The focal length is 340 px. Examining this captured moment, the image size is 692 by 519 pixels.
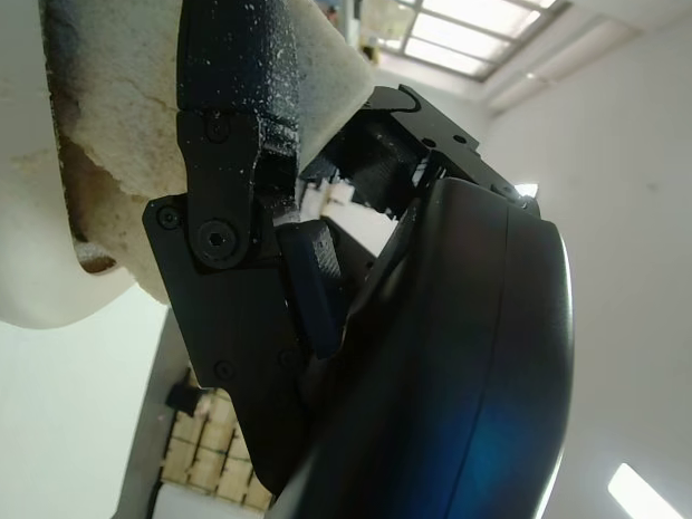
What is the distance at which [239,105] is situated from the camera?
6.7cm

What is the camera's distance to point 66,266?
0.09 metres

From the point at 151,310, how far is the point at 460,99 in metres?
5.47

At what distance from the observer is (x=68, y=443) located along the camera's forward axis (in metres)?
0.39

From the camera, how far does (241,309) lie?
75mm

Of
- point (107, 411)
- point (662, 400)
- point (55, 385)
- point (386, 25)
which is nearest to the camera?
point (55, 385)

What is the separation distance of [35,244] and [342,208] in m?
3.84

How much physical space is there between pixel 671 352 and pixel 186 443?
4.00 m

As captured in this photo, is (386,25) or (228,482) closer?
(386,25)

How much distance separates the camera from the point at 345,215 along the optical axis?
386.4cm

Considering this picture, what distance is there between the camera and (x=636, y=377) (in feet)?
7.35

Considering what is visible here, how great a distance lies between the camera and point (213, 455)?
3.30 metres

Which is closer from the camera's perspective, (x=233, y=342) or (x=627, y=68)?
(x=233, y=342)

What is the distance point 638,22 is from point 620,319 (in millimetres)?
2607

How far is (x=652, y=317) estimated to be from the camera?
2.28 m

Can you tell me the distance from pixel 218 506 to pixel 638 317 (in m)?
3.95

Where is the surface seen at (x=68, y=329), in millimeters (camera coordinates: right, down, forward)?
(-290, 74, 338)

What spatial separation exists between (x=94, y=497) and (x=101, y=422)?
5.81 inches

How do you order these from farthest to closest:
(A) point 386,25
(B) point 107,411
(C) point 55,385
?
1. (A) point 386,25
2. (B) point 107,411
3. (C) point 55,385

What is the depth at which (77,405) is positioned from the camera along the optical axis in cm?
39.0

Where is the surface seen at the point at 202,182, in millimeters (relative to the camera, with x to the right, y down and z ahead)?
(-30, -16, 69)

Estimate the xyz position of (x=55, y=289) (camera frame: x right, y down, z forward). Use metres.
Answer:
(-0.082, 0.009, 0.091)
